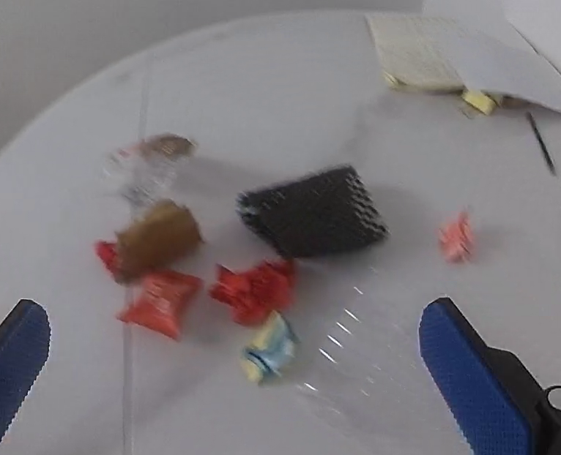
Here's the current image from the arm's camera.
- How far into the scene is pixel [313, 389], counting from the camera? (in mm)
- The range from the camera to pixel [313, 389] is 358 mm.
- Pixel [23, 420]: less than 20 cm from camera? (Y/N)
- N
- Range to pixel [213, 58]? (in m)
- Along the camera's viewing axis, pixel [213, 58] is 0.716 m out.
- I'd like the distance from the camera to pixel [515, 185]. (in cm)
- The distance from the camera to pixel [515, 185] is 54.0 cm.
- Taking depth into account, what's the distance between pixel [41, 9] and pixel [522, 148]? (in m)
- The actual distance between pixel [41, 9] and pixel [522, 148] is close to 1.223 m.
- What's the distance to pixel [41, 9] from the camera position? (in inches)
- In this image, the depth of pixel [41, 9] is roughly 40.4 in.
